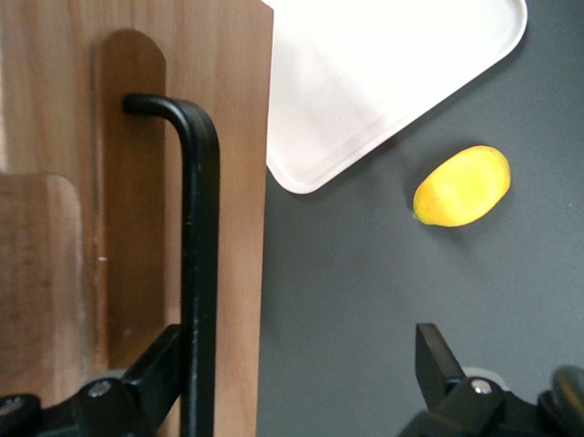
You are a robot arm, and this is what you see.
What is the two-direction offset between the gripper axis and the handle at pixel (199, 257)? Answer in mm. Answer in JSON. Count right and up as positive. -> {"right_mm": -30, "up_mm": 38}
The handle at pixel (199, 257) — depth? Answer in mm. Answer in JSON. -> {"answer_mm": 123}
